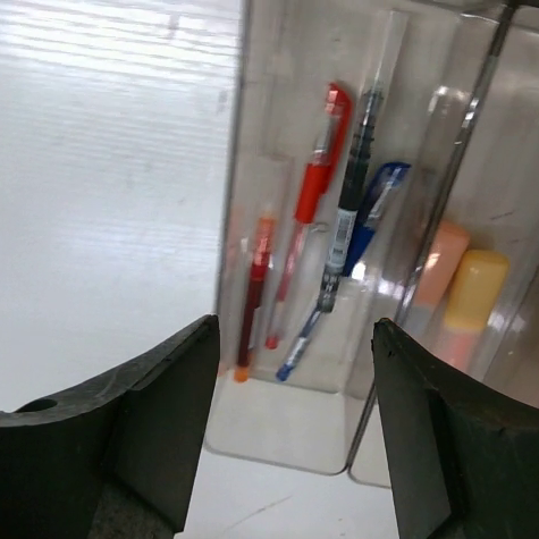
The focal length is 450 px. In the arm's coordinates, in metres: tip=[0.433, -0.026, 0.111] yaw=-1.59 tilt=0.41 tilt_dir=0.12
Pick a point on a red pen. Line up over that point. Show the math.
Red pen: pixel (338, 108)
Going straight down, the gripper lands at: (312, 227)
Offset right in the image ~ 0.012 m
Offset up in the image ~ 0.059 m
Image right, in the arm's axes = (cos(yaw), sin(yaw)) = (cos(-1.59), sin(-1.59)) = (-0.019, -1.000)
Image up, in the arm's axes = (-sin(yaw), cos(yaw)) = (1.000, -0.019)
Move = offset right * image right + offset up * image up = 0.012 * (-0.019, -1.000) + 0.059 * (1.000, -0.019) = (0.059, -0.013) m
New position = tip + move = (0.433, -0.026) + (0.059, -0.013) = (0.492, -0.039) m
Distance to move = sqrt(0.059**2 + (-0.013)**2) = 0.060 m
Already lined up (within 0.02 m)? 0.060 >= 0.02, so no
